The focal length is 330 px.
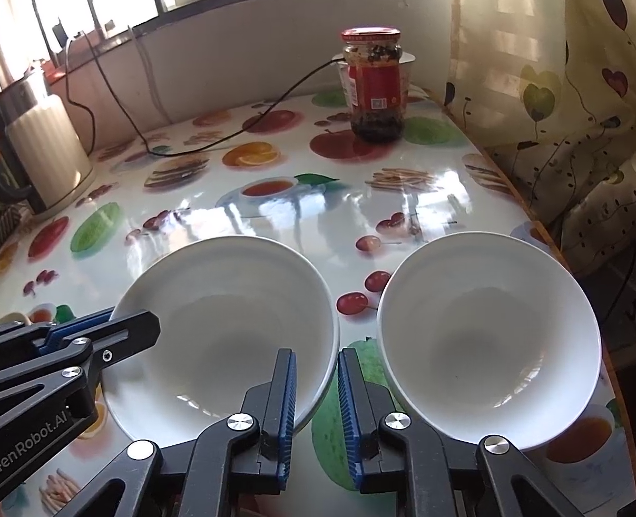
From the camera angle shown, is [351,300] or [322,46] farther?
[322,46]

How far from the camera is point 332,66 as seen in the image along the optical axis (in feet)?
1.64

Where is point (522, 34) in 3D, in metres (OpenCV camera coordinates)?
(0.264, -0.292, 0.279)

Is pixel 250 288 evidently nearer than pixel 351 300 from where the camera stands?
Yes

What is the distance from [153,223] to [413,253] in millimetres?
280

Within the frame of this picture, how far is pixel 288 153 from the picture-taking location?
1.233ft

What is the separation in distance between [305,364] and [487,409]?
3.78 inches

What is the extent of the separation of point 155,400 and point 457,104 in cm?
52.5

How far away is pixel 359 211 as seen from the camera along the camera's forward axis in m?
0.28

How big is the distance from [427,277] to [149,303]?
14.3 cm

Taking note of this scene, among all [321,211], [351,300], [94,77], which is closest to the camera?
[351,300]

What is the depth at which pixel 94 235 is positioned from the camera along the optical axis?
32.5cm

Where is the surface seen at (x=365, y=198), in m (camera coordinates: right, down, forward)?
(0.044, -0.055, 0.291)

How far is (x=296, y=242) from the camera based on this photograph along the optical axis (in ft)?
0.86

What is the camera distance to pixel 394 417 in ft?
0.25

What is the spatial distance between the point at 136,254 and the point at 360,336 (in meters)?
0.23

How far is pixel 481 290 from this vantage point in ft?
0.51

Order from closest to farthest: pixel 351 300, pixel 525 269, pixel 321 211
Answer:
pixel 525 269, pixel 351 300, pixel 321 211

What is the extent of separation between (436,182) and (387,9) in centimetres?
36.7

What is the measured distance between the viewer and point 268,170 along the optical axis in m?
0.35

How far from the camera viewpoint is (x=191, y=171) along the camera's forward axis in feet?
1.26

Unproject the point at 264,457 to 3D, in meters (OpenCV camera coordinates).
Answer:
(-0.013, 0.048, 0.067)

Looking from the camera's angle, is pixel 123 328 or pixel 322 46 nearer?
pixel 123 328
